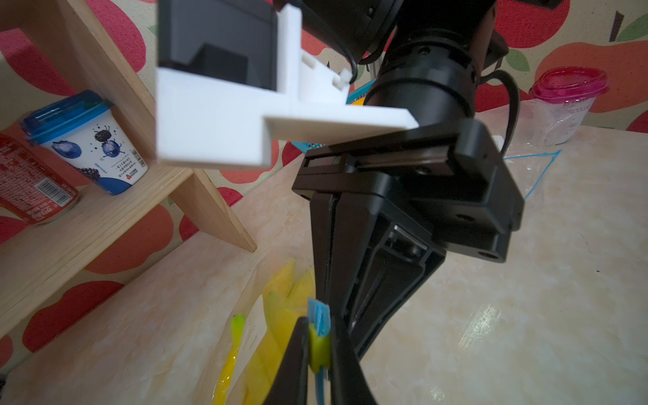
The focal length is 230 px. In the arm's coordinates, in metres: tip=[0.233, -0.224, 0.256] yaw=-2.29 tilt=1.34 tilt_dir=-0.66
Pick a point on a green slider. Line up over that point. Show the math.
Green slider: pixel (319, 342)
Where the gripper would land: (320, 326)
Gap right in the image ≈ 0.004 m
Gap up in the image ≈ -0.011 m
Image right, in the arm's axes = (cos(yaw), sin(yaw)) = (cos(-2.29), sin(-2.29)) = (-0.659, -0.752)
Image up, in the arm's axes = (-sin(yaw), cos(yaw)) = (0.752, -0.659)
Move = gap right × image right + gap up × image up = 0.004 × (-0.659, -0.752) + (-0.011) × (0.752, -0.659) = (-0.011, 0.004) m
New position = tip + move = (0.233, -0.224) + (-0.011, 0.004) = (0.222, -0.220) m
Distance to move = √((-0.011)² + 0.004²) = 0.012 m
Lined up already (within 0.02 m)? 0.012 < 0.02, so yes
